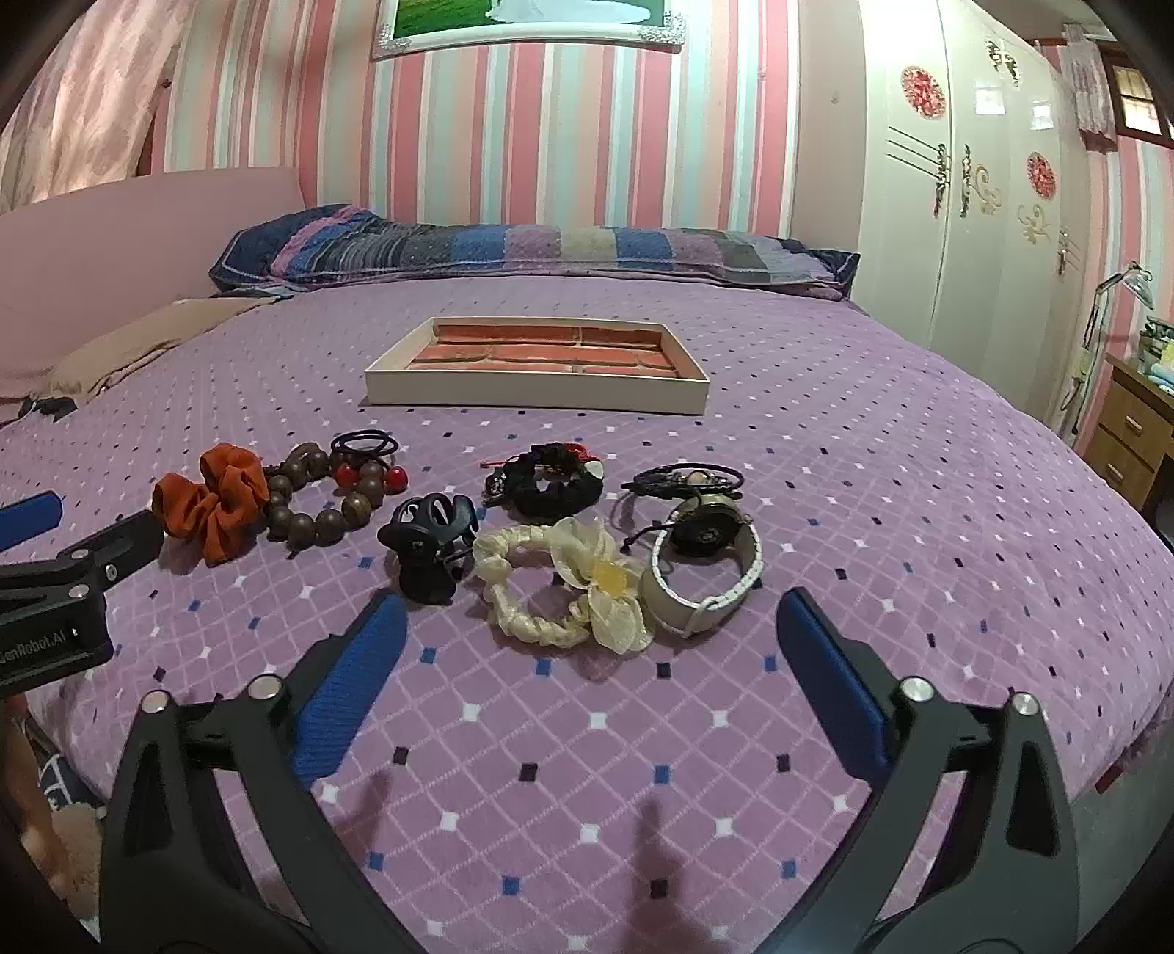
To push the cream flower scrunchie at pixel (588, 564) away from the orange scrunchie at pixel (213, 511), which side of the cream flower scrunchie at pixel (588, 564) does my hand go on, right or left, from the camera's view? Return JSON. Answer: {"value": "left"}
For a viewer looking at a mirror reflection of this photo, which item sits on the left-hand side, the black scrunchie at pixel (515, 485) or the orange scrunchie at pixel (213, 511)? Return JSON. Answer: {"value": "the black scrunchie"}
